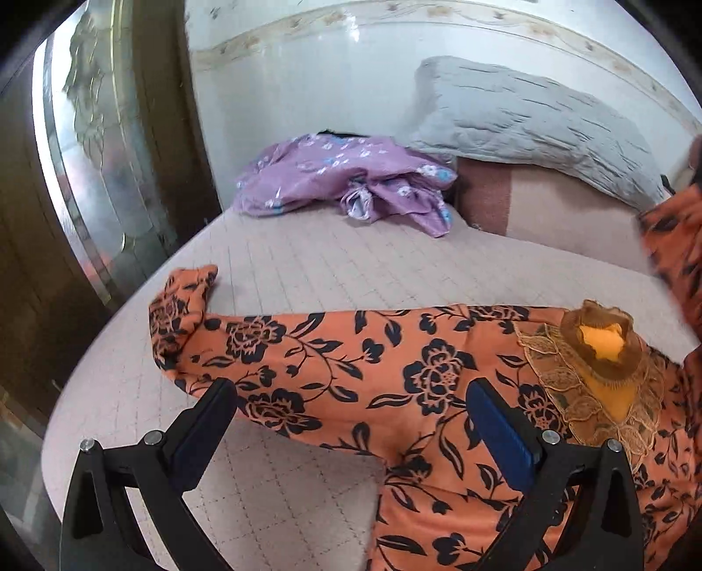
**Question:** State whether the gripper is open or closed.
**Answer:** It is open

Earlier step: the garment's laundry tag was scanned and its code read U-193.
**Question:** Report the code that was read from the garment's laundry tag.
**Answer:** U-193

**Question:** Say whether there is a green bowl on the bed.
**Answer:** No, there is no green bowl on the bed.

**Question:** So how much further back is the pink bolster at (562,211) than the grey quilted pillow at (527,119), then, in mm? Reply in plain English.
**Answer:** Something like 83 mm.

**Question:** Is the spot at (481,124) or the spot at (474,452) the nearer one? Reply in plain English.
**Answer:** That's the spot at (474,452).

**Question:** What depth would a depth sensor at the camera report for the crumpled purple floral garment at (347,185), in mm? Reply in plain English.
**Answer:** Roughly 423 mm from the viewpoint.

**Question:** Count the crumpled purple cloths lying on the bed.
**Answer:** One purple cloth

